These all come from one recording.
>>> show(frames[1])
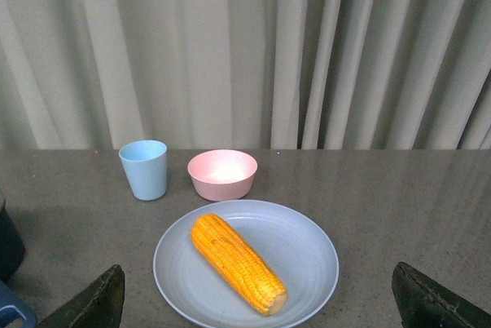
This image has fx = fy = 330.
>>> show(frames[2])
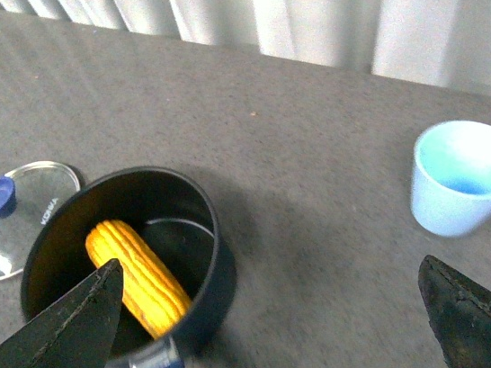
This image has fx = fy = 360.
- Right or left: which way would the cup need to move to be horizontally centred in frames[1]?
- Right.
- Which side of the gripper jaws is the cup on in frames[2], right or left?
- Right.
